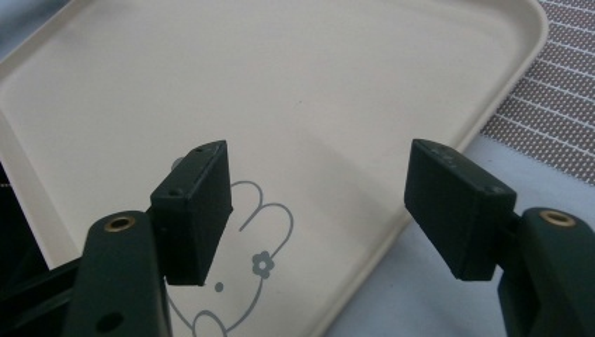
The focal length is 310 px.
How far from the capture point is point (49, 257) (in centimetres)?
16.7

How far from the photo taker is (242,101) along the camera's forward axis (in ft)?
0.631

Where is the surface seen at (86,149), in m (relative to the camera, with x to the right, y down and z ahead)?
(-0.151, -0.013, 0.217)

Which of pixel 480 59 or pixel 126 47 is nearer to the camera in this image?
pixel 480 59

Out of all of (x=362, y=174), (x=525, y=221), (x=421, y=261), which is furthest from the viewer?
(x=362, y=174)

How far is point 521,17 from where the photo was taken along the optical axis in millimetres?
154

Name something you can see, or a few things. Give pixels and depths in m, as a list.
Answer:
- bunny [246, 246]: 0.148 m

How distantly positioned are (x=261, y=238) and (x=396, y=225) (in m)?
0.063

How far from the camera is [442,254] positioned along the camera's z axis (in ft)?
0.282

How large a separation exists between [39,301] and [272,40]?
190 mm

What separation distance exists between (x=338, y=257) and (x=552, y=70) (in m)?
0.135

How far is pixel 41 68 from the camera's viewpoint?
11.25 inches

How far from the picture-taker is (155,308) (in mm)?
50

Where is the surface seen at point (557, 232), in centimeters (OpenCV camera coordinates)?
(5.6, 1.4, 6.5)

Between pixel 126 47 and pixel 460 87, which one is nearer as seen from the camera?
pixel 460 87

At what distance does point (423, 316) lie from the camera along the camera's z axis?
0.379 ft

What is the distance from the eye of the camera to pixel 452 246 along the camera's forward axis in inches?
3.20

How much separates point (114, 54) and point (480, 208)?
297 millimetres
